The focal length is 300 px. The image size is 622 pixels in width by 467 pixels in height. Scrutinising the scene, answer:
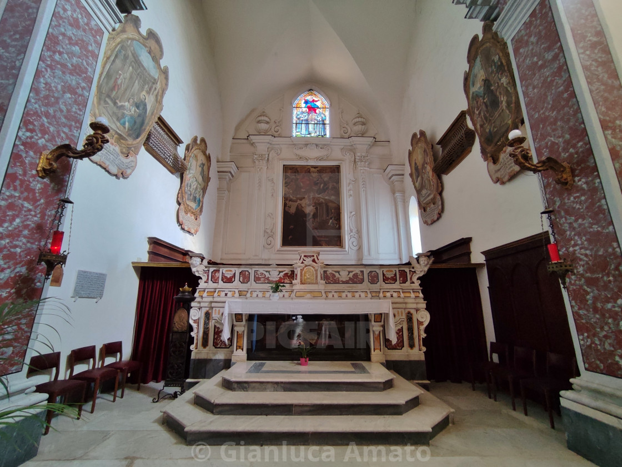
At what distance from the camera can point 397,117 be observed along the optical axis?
413 inches

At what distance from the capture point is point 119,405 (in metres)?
4.20

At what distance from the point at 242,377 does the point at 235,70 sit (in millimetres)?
9670

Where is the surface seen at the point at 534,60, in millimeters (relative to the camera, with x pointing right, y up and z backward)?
(2361, 1830, -3158)

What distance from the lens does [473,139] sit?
5.64 meters

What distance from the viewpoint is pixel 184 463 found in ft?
8.71

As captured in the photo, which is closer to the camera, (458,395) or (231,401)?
(231,401)

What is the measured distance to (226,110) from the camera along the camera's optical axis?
10445mm

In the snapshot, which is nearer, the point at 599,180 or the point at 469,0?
the point at 599,180

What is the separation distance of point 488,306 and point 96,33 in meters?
6.87

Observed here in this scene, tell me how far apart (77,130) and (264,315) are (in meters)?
3.89

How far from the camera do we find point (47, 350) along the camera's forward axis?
3.76 m

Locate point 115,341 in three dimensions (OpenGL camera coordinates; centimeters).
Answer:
(-326, -180, -499)

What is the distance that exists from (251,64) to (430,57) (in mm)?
5626

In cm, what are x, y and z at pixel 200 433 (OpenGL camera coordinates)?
(-112, -202, -302)

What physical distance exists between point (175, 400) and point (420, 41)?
1014 centimetres

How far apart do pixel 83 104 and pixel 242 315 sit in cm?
364

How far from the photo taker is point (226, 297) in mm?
5297

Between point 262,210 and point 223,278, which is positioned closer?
point 223,278

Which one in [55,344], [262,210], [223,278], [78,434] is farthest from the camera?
[262,210]

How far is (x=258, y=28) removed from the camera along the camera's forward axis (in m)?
9.39

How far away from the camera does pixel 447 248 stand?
258 inches

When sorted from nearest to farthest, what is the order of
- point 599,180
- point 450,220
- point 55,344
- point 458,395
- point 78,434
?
point 599,180, point 78,434, point 55,344, point 458,395, point 450,220
